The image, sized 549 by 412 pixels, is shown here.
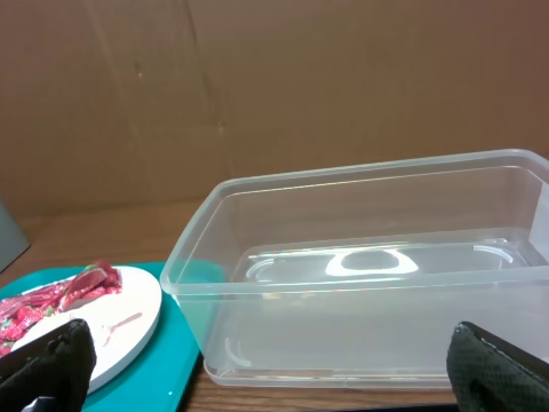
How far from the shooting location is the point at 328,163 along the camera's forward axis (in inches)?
24.04

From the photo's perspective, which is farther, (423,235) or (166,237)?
(166,237)

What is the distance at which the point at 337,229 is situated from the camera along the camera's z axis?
0.424m

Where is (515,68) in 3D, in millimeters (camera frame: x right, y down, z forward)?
(337, -193, 519)

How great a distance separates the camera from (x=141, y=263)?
0.460 m

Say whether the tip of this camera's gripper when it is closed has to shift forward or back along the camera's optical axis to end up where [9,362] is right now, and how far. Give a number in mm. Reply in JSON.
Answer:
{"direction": "back", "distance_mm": 27}

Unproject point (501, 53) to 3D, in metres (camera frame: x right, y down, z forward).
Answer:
(0.313, -0.211, 0.511)

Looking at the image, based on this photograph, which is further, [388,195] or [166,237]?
[166,237]

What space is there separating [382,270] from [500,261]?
11.2 cm

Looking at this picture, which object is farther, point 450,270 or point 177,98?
point 177,98

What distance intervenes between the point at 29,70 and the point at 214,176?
1.112 ft

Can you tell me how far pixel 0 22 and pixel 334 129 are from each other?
53.5cm

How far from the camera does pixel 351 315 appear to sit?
0.250 meters

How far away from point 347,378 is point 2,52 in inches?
26.58

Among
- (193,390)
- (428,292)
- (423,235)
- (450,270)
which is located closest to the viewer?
(428,292)

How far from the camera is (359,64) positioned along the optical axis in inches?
21.04

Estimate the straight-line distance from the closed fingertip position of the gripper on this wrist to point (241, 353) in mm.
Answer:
213

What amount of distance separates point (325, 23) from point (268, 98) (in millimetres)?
132

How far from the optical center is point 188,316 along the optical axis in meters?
0.274

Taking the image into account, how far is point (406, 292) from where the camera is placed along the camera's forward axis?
233 millimetres

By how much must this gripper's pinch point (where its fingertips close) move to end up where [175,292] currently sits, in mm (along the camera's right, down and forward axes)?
(-68, 26, 164)

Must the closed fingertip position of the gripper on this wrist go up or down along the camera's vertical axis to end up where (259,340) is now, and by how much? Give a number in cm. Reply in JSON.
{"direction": "down", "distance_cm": 6.6}

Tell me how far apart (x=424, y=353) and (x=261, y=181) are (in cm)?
22.6

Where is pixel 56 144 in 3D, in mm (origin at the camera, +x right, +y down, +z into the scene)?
(-382, -107, 640)

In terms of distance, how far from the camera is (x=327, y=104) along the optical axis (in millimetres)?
565

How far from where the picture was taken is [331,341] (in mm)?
269

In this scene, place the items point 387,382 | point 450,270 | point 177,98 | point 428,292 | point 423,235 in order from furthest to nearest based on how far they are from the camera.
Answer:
1. point 177,98
2. point 423,235
3. point 450,270
4. point 387,382
5. point 428,292
